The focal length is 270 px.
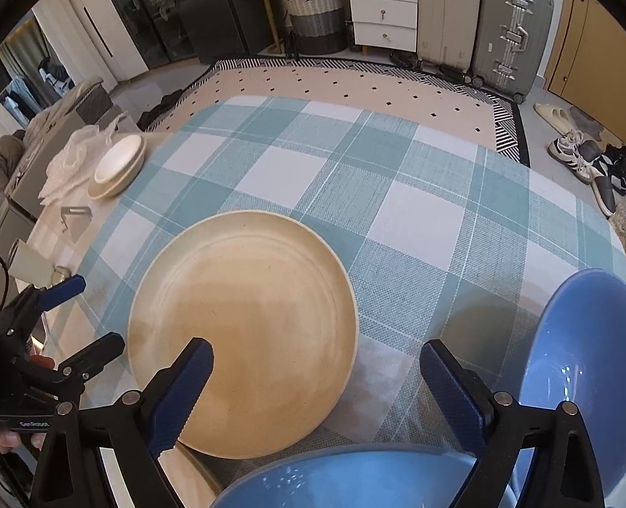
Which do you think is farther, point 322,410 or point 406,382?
point 406,382

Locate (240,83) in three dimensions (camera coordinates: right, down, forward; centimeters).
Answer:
(-41.6, -98.2, 127.5)

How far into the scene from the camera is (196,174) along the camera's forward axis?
293mm

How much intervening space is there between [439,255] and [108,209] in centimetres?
58.2

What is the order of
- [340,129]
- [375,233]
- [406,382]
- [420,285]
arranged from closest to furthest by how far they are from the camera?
[406,382] → [420,285] → [375,233] → [340,129]

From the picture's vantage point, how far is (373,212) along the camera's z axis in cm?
23.0

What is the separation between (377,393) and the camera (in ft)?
0.54

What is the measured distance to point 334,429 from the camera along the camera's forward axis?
6.18 inches

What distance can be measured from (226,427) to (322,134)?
0.30 metres

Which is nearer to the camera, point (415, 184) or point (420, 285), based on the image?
point (420, 285)

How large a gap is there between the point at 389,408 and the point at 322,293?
3.80 inches

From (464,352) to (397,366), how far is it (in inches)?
2.07

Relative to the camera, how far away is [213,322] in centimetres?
20.5

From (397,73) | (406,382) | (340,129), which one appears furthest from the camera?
(397,73)

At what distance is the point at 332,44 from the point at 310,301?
1.67 meters

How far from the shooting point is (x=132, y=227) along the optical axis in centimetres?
27.7

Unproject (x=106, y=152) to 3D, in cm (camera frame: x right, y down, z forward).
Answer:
(-58.1, -29.6, 55.3)

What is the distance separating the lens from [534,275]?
0.18 meters

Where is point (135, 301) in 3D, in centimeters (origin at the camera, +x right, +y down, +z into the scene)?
(-16.2, 4.1, 20.4)

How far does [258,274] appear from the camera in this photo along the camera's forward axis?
0.21 m

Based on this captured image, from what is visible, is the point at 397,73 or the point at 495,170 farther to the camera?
the point at 397,73

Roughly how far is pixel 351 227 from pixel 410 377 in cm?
12.8

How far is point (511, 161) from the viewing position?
23.7 cm
